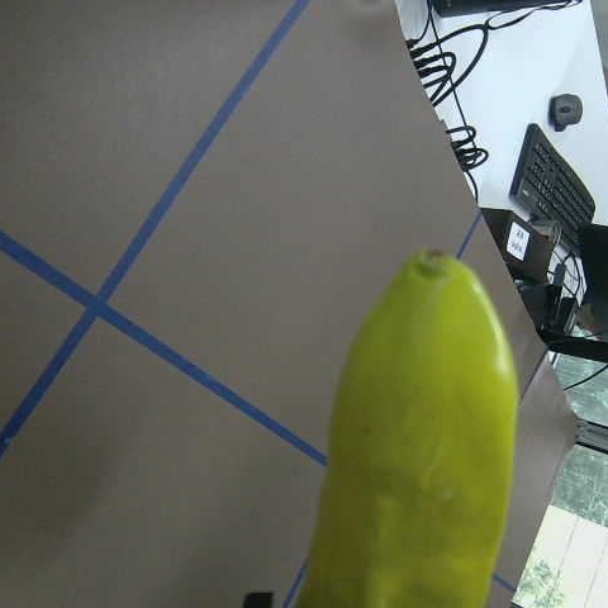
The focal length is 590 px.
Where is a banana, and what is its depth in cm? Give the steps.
Location: (417, 481)
Edge pixels: (332, 423), (511, 457)
Span in the image = sqrt((511 - 332)^2 + (457 - 423)^2) = 182 px
True span ≈ 4.0 cm
Distance = focal length * true span / span in the image = 590 * 4.0 / 182 = 13.0 cm
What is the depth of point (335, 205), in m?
0.578
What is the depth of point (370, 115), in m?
0.590
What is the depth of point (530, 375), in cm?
106.8
